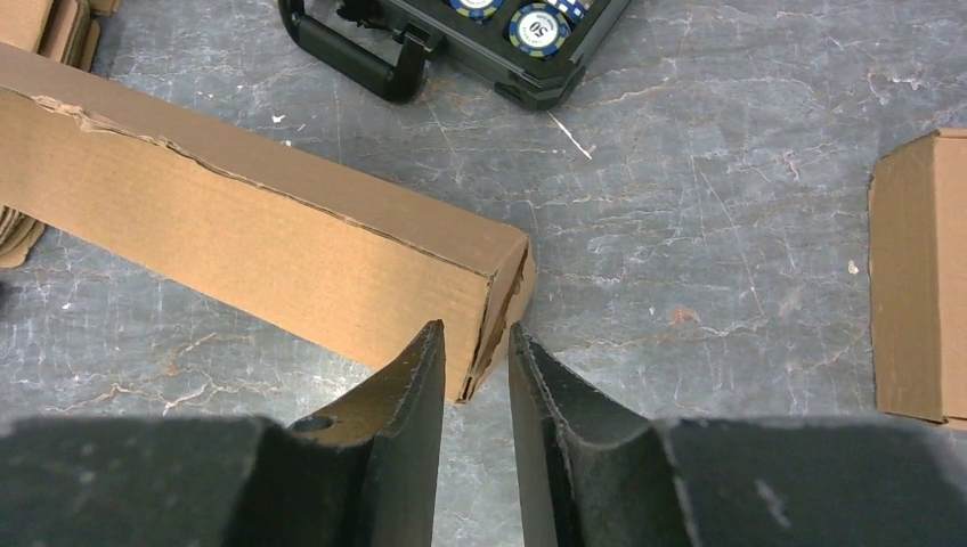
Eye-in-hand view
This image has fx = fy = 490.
(1) Provide the 3D position vector of the poker chip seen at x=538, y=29 in the camera's frame, axes x right, y down, z forward, in metres.
Solution: (0.040, -0.169, 0.337)
